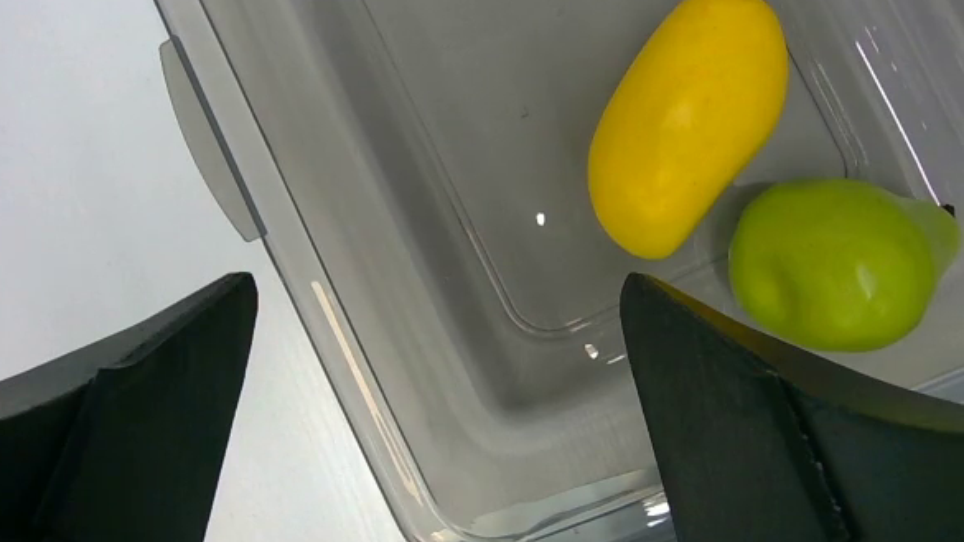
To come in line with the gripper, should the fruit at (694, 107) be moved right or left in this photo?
left
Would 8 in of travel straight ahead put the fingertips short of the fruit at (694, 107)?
no
